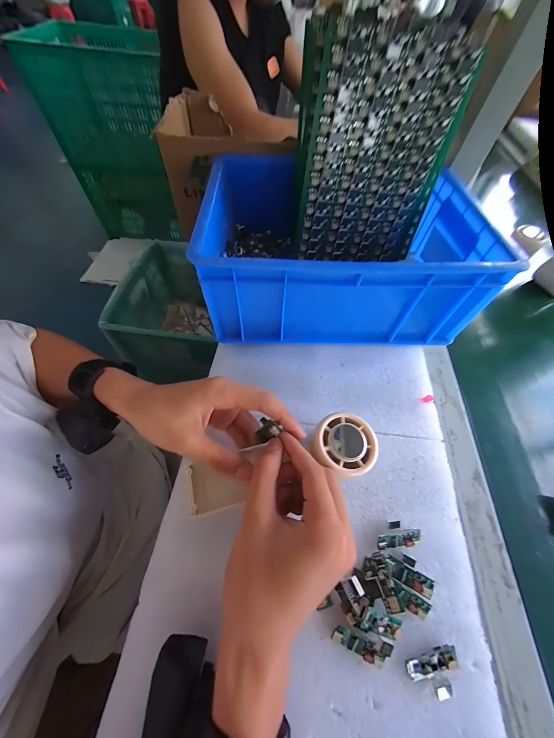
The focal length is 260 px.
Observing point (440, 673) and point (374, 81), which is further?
point (374, 81)

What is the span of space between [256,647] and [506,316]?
0.705 m

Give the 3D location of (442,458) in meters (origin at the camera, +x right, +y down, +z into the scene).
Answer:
(0.174, 0.094, 0.270)

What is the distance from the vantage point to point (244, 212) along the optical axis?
43.1cm

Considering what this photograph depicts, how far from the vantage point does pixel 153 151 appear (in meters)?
1.410

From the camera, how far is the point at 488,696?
18.6 cm

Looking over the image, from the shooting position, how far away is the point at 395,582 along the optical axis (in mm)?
208

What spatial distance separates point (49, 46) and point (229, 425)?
1.921 m

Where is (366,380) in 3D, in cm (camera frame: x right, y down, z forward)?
(11.1, 1.4, 32.0)

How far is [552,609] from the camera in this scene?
9.80 inches

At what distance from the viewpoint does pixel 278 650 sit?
0.495 ft

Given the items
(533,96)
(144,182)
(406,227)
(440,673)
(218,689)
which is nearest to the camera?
(218,689)

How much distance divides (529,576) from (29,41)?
89.50 inches

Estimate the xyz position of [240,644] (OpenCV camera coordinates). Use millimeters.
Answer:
(-21, 160, 149)

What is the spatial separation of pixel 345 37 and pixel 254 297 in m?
0.241

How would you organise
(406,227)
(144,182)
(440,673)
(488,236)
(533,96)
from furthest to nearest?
(144,182) > (533,96) > (406,227) > (488,236) > (440,673)

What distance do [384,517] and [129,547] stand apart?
0.328m

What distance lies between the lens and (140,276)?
39.20 inches

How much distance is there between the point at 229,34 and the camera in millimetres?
717

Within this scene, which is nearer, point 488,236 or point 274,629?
point 274,629

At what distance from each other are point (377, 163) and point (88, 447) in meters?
0.448

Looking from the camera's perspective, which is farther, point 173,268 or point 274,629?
point 173,268

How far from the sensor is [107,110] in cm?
129.2
